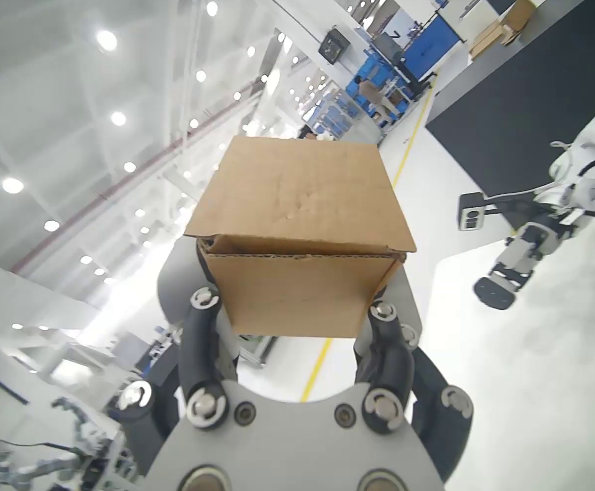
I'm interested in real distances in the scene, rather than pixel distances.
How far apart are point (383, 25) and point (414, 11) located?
3.212 ft

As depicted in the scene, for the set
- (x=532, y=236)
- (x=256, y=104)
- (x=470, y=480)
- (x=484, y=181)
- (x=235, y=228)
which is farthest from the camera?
(x=256, y=104)

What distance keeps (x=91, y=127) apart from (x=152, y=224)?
344.9 centimetres

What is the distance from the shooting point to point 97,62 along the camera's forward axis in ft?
15.78

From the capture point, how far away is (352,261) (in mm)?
94

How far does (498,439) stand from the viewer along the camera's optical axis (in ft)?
1.13

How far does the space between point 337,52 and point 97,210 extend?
815.0 centimetres

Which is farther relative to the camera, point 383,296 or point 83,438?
point 83,438

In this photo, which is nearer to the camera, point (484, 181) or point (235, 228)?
point (235, 228)

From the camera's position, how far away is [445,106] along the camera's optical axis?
0.94 meters

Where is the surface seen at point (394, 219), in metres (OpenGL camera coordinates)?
(0.041, 0.011, -0.099)

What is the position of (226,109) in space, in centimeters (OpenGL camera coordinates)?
(-246.9, 470.1, -807.1)

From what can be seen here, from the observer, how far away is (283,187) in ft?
0.36

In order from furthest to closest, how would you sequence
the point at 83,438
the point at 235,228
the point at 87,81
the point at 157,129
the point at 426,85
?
1. the point at 157,129
2. the point at 426,85
3. the point at 87,81
4. the point at 83,438
5. the point at 235,228

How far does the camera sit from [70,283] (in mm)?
6647

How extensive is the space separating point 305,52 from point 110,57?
513.3 cm

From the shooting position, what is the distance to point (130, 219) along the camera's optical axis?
7.56 m

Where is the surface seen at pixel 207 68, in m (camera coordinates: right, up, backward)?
(-2.830, 5.554, -7.206)

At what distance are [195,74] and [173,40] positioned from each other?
1118 millimetres

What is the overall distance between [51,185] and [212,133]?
4.68 meters

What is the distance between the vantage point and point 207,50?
6.84 metres

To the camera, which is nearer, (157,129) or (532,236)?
(532,236)

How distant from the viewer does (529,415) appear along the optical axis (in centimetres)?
33.2
